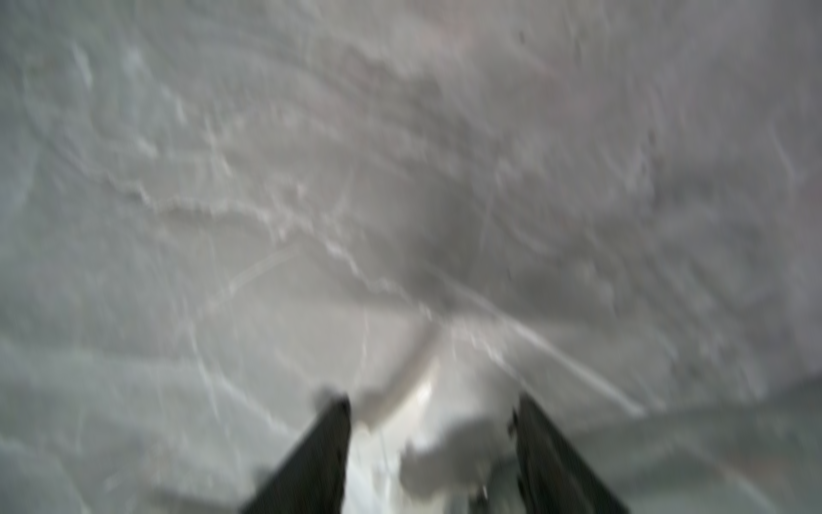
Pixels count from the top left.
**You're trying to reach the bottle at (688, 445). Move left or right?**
Right, no doubt.

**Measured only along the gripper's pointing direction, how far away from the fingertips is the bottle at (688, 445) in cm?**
1.5 cm more.

